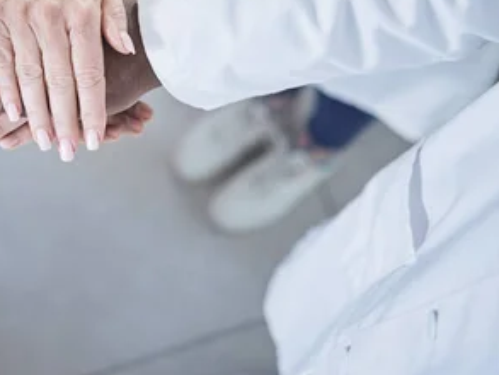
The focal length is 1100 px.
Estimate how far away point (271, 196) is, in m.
1.906
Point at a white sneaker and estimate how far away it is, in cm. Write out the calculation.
Pixel: (268, 190)
Endpoints: (212, 219), (329, 161)
Apparent size = sqrt((329 - 212)^2 + (219 - 161)^2) = 131 px
True size: about 22.7 cm
Depth = focal length * true size / apparent size = 1100 * 22.7 / 131 = 190.6 cm
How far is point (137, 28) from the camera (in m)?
1.310
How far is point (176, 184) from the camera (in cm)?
200.3
